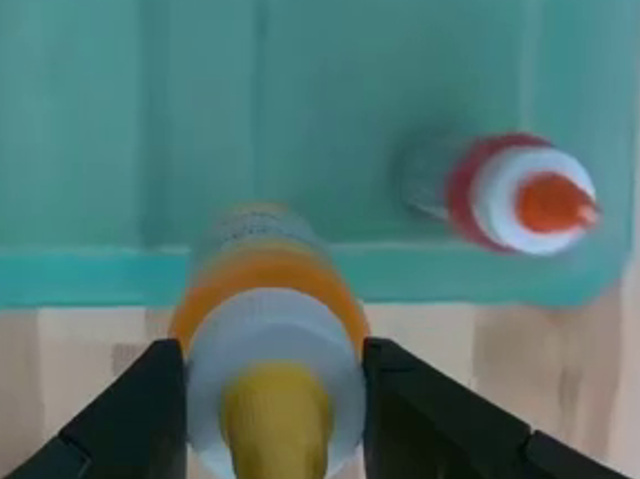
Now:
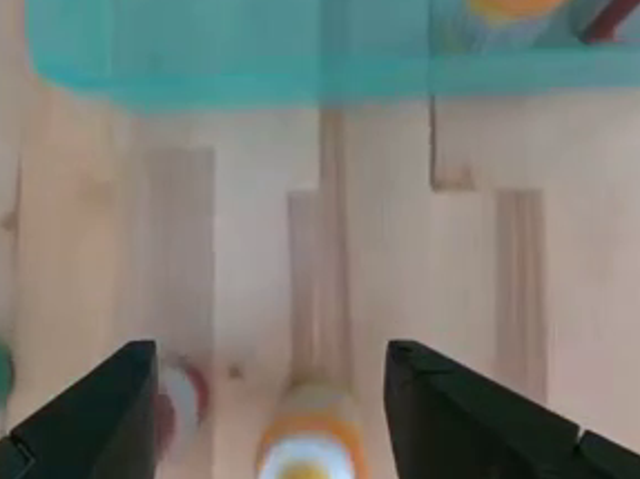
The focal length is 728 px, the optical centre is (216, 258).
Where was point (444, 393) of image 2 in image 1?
on the gripper
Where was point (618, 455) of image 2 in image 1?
on the gripper
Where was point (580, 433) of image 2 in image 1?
on the gripper
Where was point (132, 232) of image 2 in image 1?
out of view
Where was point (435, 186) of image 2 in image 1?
hidden
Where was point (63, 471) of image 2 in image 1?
on the gripper
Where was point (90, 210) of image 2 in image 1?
out of view
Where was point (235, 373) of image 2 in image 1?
out of view
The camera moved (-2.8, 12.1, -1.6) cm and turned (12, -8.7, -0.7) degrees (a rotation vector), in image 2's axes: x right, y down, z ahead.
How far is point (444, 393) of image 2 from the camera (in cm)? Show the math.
Match in image 1: it moves with the camera, so can't triangulate
Depth by eye ≈ 8.7 cm
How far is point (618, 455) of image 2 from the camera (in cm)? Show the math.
Match in image 1: it moves with the camera, so can't triangulate
Depth by eye ≈ 7.2 cm
